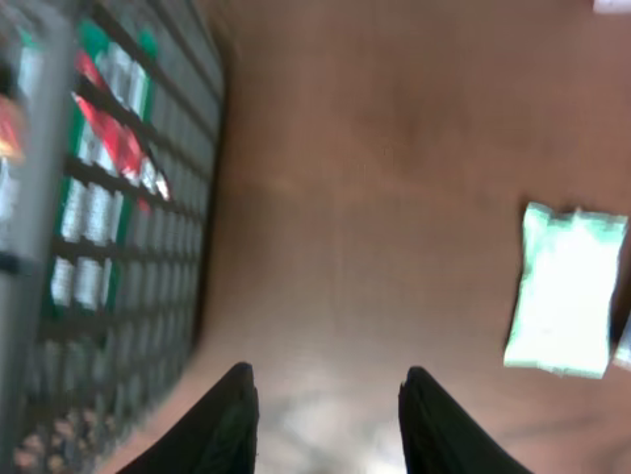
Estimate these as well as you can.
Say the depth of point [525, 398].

about 37.4 cm

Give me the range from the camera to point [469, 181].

about 39.9 cm

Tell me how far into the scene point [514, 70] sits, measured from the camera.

about 40.3 cm

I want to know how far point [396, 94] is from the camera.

about 41.6 cm

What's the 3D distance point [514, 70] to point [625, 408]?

about 32.3 cm

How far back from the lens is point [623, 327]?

about 36.6 cm

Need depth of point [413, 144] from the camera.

about 40.9 cm

